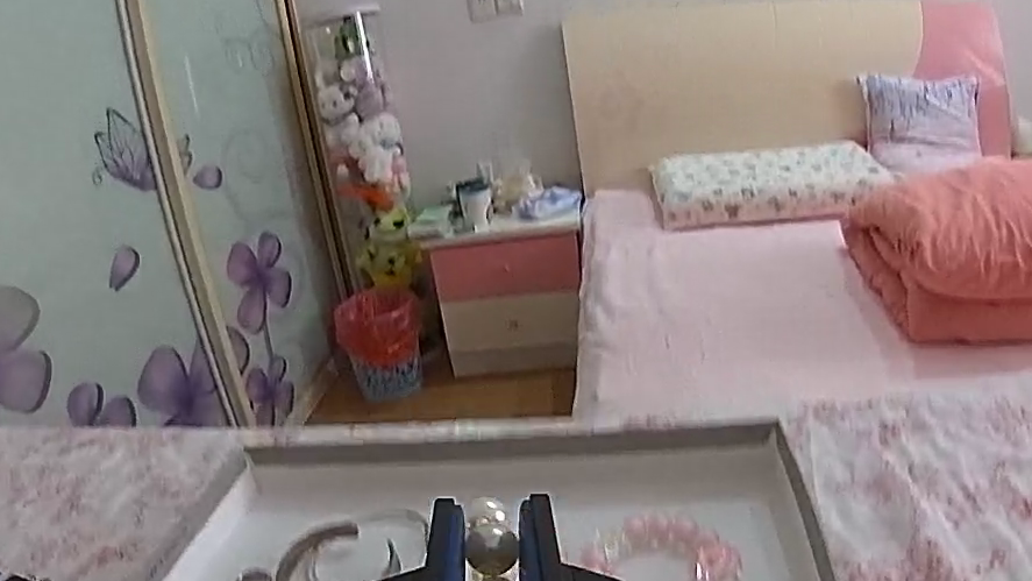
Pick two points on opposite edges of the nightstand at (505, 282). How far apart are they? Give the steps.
Real size ~ 48.0 cm
Endpoints: (500, 216), (513, 372)
Apparent size = sqrt((513 - 500)**2 + (372 - 216)**2) = 157 px
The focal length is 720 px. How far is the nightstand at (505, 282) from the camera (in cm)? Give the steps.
Depth = focal length * real size / apparent size = 720 * 48.0 / 157 = 220.1 cm
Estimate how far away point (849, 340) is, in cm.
115.2
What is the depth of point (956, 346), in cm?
105.8
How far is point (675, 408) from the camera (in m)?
1.064
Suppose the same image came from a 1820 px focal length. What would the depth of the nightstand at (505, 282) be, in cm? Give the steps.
Depth = focal length * real size / apparent size = 1820 * 48.0 / 157 = 556.4 cm
